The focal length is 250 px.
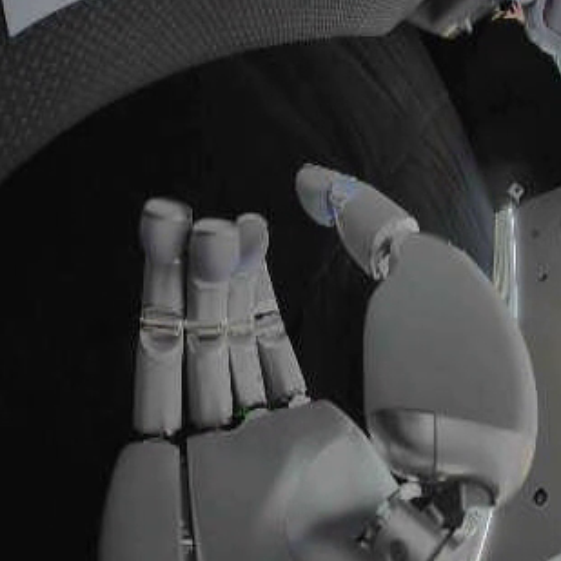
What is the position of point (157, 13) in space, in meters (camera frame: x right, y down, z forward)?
(-0.113, -0.178, 0.147)

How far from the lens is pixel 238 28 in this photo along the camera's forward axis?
0.23 metres

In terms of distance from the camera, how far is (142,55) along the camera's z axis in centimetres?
17.7

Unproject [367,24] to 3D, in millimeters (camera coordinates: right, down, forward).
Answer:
(195, -491, 433)

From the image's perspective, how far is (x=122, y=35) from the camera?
0.14 meters

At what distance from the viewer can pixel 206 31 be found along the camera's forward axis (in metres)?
0.21

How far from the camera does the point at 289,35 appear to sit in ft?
1.04

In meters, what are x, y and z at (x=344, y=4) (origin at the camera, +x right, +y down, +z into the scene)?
(0.098, -0.382, 0.307)

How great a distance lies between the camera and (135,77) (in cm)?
19.5

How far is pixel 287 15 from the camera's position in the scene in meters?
0.26

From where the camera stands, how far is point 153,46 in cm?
17.7

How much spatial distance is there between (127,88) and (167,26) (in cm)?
6.8

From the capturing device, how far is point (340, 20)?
35.8 centimetres
